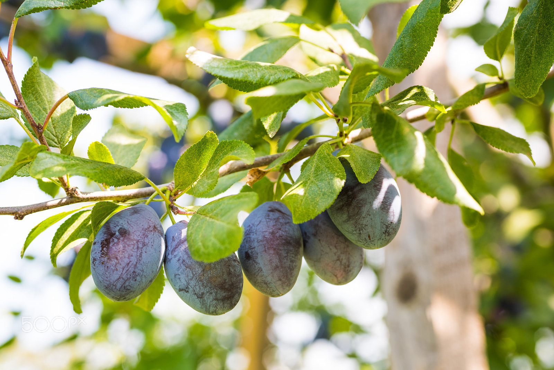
How long is the cluster of plums at pixel column 256, row 252 in reality? (in cm) Leave out the unit. 15.8
Grasp planning: width of the ripe purple plum at pixel column 128, row 253? (in cm) Leave out the unit. 3.5
Depth estimate for the green leaf at pixel column 134, row 102, please. (in cm) Leave out the unit. 23.2
